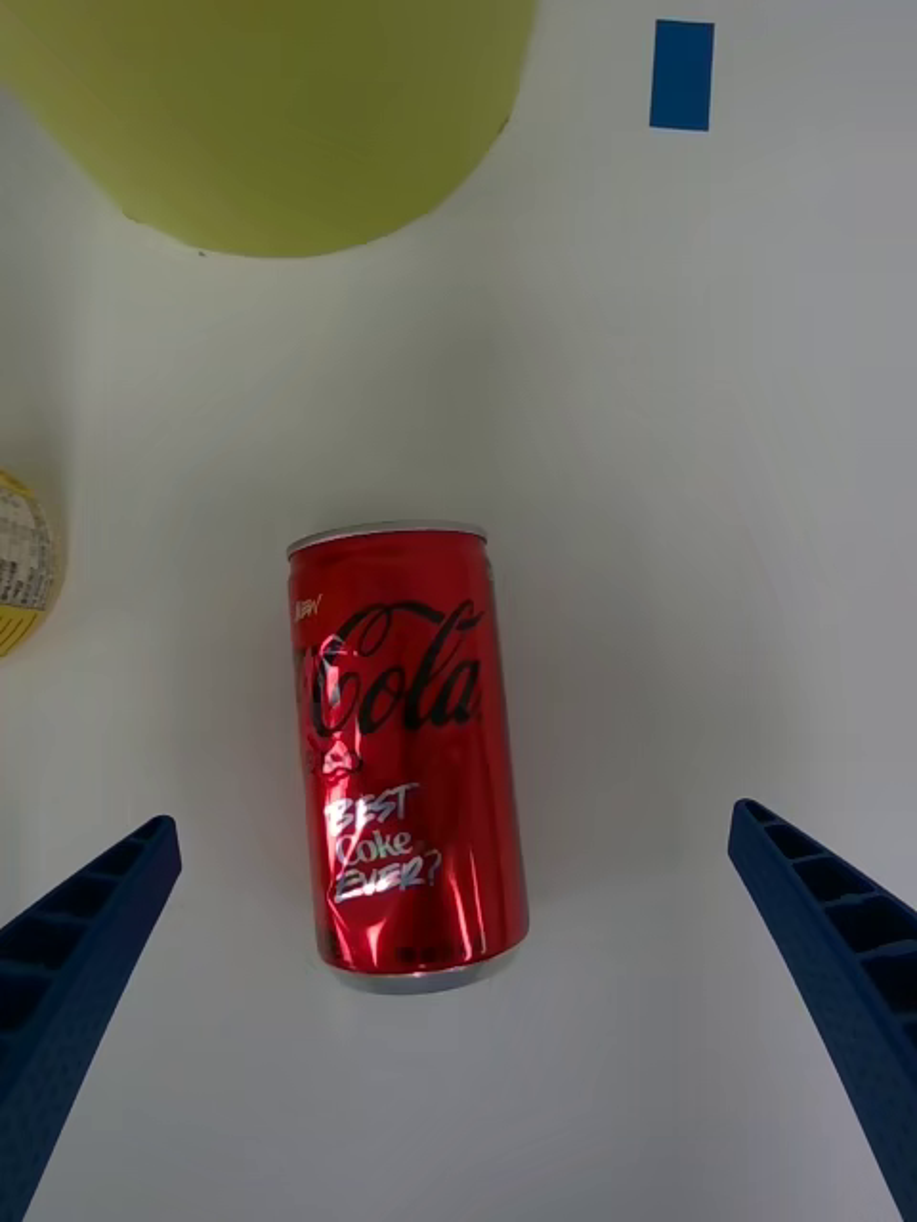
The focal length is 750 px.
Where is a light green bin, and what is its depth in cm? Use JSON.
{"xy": [266, 115], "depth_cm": 16.9}
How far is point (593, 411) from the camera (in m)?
0.228
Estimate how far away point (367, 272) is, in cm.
23.2
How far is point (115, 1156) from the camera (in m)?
0.206
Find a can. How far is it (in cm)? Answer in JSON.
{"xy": [405, 755], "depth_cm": 16.4}
